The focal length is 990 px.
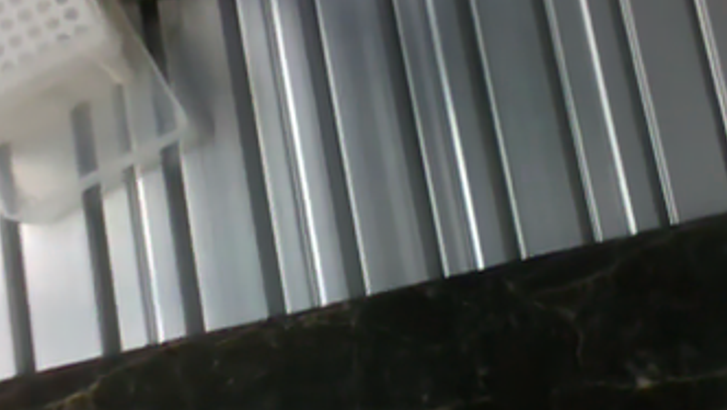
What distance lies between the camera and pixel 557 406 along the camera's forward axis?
48.6 centimetres

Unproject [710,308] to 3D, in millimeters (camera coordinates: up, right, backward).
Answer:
(-52, 174, -497)

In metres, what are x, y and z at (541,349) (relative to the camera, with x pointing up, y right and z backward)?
(-0.071, 0.088, -0.490)

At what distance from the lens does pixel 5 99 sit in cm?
44.2

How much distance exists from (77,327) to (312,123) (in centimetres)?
15.1

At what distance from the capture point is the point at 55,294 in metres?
0.480

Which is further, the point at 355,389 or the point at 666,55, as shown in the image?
the point at 666,55

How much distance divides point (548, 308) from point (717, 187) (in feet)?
0.353

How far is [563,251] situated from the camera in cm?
49.6

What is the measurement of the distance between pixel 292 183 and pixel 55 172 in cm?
11.6

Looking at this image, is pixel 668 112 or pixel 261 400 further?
pixel 668 112

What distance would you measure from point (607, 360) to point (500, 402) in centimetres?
5.8

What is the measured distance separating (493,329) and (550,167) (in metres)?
0.087

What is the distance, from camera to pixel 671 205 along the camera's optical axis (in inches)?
19.80

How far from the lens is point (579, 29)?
51.2 centimetres

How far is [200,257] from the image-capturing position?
0.486 meters

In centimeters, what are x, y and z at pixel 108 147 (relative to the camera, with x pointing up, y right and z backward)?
(2.8, -12.7, -49.0)

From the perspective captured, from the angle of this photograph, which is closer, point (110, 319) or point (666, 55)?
point (110, 319)

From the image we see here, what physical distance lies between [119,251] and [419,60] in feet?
0.584

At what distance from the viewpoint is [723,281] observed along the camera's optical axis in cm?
49.9

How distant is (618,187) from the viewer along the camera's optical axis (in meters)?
0.503
